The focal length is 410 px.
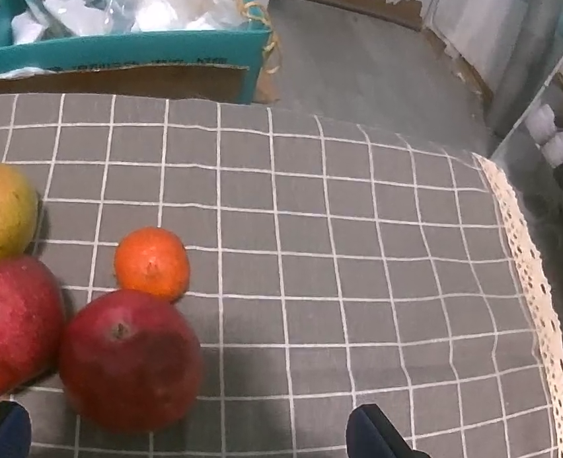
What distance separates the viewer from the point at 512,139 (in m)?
1.027

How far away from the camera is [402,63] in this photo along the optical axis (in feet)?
4.455

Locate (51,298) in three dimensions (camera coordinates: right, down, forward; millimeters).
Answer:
(-108, 31, 169)

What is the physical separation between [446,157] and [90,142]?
0.972 feet

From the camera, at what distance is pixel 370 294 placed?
27.9 cm

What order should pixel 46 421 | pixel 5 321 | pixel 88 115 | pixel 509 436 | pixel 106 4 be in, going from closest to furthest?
1. pixel 5 321
2. pixel 46 421
3. pixel 509 436
4. pixel 88 115
5. pixel 106 4

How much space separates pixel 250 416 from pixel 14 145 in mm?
256

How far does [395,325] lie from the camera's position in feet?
0.884

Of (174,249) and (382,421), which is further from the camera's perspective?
(174,249)

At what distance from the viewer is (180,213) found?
27.1 centimetres

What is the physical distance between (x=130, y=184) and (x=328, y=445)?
8.44 inches

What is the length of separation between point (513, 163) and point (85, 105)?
1.172 meters

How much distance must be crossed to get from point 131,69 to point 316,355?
387mm

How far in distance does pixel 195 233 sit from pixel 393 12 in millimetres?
1724

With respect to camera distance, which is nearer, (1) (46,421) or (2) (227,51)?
(1) (46,421)

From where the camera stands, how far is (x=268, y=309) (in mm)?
253

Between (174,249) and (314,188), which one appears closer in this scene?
(174,249)

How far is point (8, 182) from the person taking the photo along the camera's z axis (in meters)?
0.184

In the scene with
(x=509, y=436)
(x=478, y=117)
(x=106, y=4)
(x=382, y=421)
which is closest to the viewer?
(x=382, y=421)

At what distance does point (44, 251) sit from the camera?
229mm

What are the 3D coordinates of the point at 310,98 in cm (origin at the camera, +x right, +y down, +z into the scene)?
(8.7, -34.6, 104.7)

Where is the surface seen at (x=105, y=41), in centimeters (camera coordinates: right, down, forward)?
(-18.3, -22.1, 39.7)

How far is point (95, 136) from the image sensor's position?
27.5 centimetres
